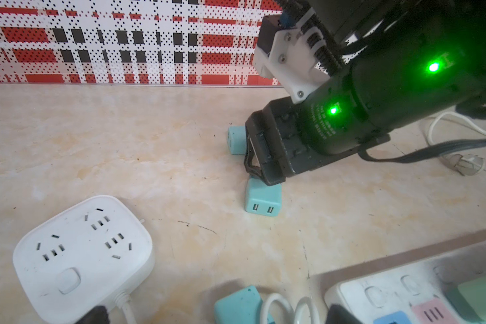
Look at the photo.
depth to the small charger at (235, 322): 17 centimeters.
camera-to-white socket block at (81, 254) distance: 19 centimeters.
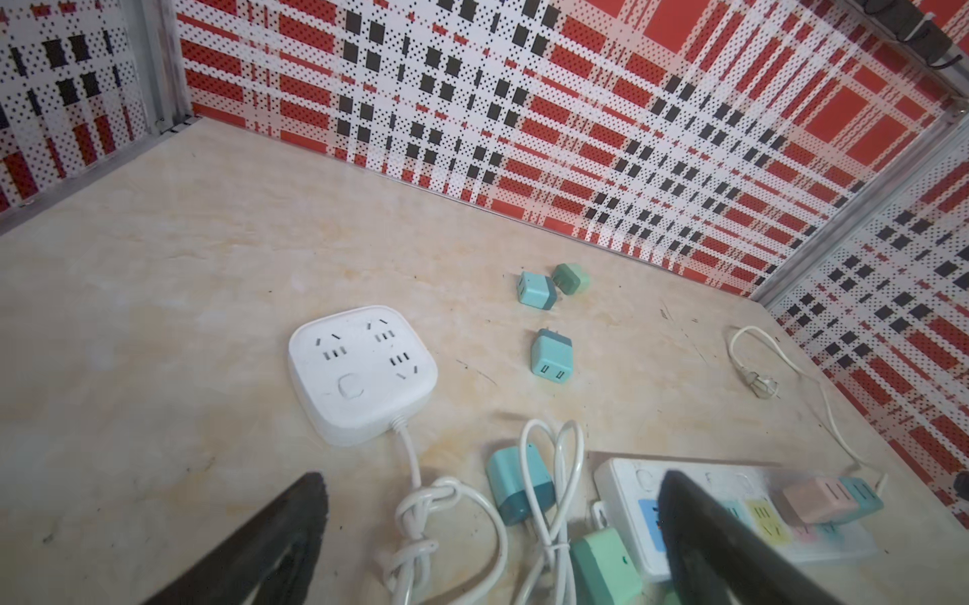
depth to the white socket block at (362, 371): 26 centimeters.
